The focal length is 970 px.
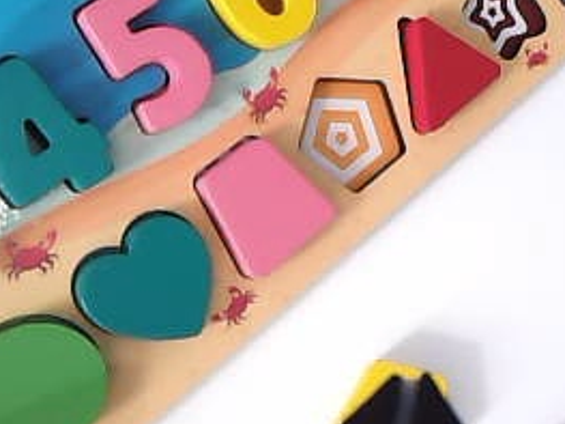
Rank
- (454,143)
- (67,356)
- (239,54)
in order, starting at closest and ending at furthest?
(67,356) < (239,54) < (454,143)

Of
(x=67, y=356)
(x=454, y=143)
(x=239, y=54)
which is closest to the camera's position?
(x=67, y=356)

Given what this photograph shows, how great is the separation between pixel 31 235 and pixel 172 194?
1.46 inches

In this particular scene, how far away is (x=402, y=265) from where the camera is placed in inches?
11.89

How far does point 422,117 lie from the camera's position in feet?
0.99

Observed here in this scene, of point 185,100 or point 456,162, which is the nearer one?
point 185,100

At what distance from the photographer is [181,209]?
0.28m

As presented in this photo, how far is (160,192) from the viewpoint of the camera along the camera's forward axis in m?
0.28

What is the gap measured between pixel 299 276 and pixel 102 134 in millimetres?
67

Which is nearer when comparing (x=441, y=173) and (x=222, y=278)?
(x=222, y=278)

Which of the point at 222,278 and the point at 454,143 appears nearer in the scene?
the point at 222,278

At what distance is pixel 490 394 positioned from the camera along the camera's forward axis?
29.5 cm

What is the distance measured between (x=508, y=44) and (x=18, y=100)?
0.15 m

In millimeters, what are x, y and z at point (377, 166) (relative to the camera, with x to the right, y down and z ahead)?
(29, -14, 301)

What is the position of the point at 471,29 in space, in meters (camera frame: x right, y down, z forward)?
(0.061, -0.060, 0.316)

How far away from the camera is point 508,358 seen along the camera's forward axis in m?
0.30

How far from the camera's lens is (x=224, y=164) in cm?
27.7

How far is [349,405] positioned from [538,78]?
0.13 meters

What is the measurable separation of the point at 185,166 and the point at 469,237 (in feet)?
0.30

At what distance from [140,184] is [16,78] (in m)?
0.04

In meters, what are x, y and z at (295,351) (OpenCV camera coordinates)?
(0.004, 0.041, 0.288)

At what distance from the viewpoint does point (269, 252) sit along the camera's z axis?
0.28 metres

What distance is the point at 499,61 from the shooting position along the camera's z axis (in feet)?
1.05
